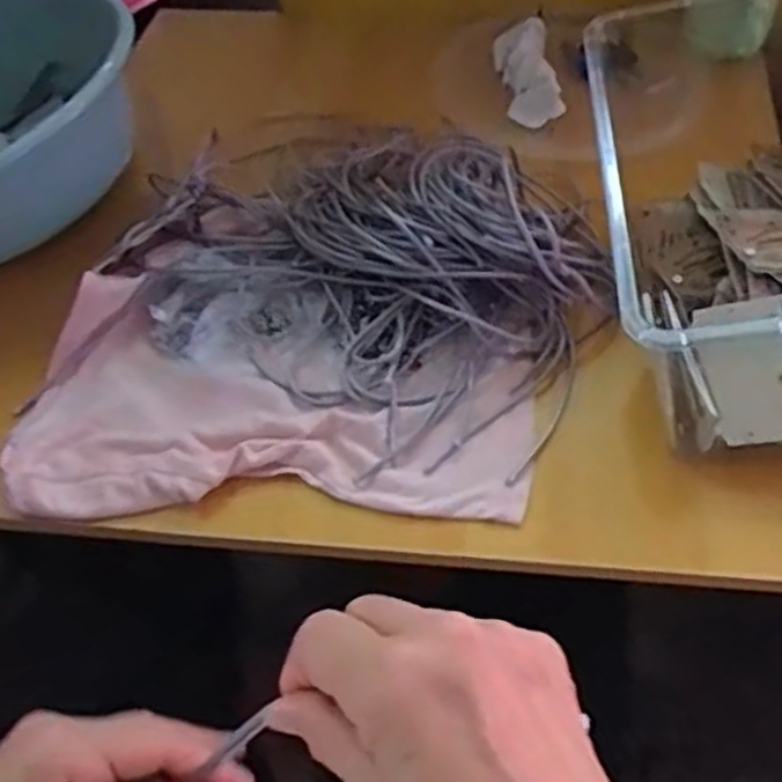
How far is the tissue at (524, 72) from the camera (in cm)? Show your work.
Edge pixels: (515, 23), (541, 129)
True size ≈ 9.7 cm
Apparent size = √((541 − 515)² + (129 − 23)²) = 109 px
Focal length ≈ 860 px
Depth = focal length × true size / apparent size = 860 × 9.7 / 109 = 76.5 cm
